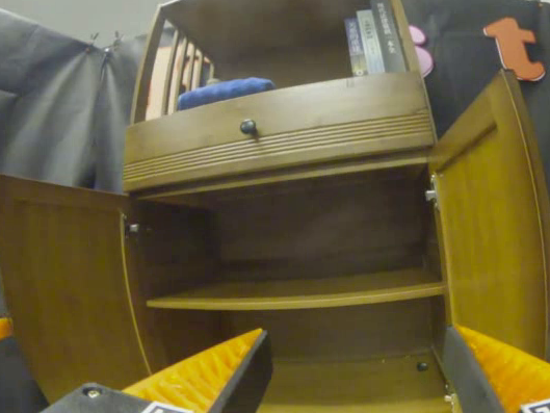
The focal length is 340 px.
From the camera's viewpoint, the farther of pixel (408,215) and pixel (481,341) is pixel (408,215).
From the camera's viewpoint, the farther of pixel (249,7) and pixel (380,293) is pixel (249,7).
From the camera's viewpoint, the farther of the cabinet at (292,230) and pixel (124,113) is pixel (124,113).
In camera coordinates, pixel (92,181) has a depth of 35.7 inches.
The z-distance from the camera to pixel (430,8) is 33.6 inches.
